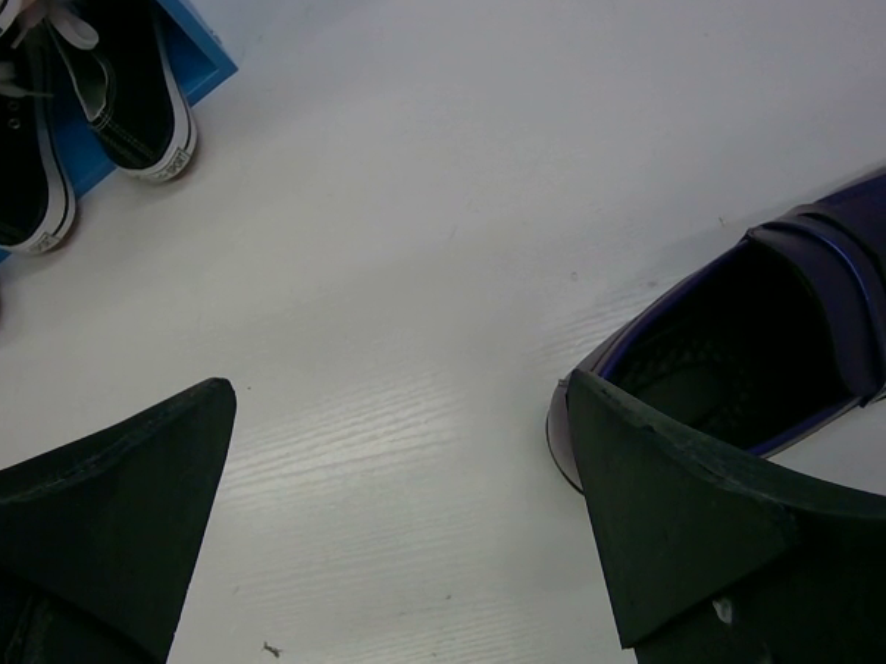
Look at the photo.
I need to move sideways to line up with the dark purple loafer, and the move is 18.2 centimetres right.
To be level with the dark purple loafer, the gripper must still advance 9.5 centimetres.
